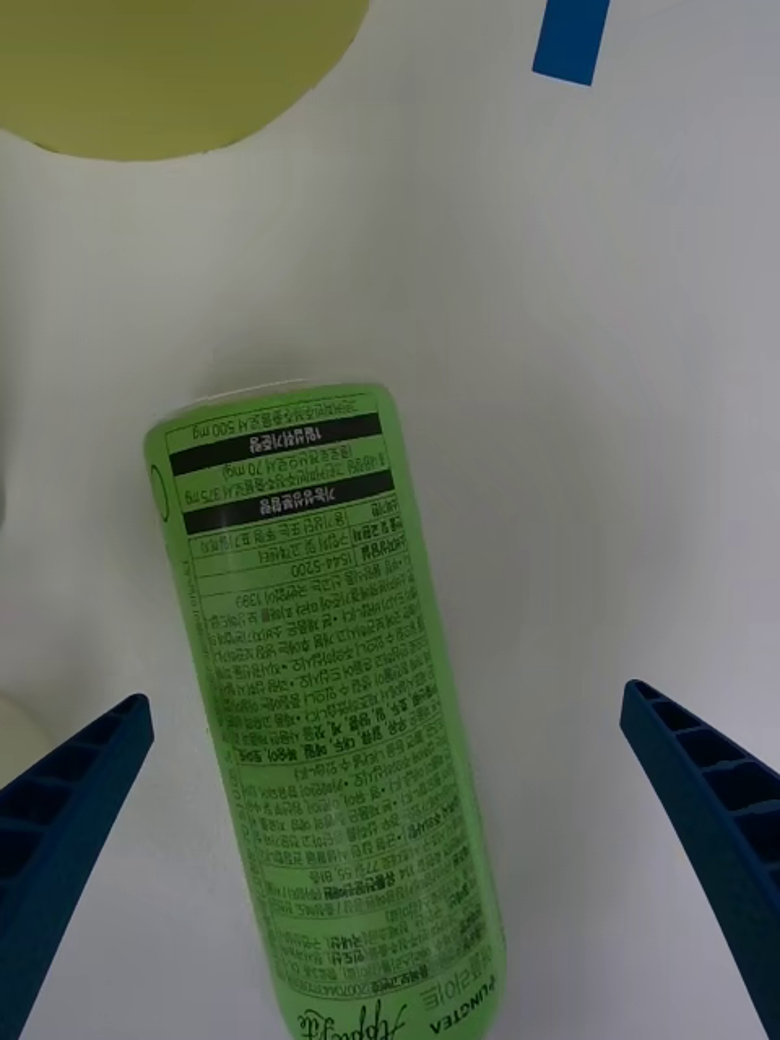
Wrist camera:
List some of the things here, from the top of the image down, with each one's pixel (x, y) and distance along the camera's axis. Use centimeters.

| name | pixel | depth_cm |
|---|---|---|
| blue tape strip | [571, 36] | 19.5 |
| green bottle | [296, 550] | 13.3 |

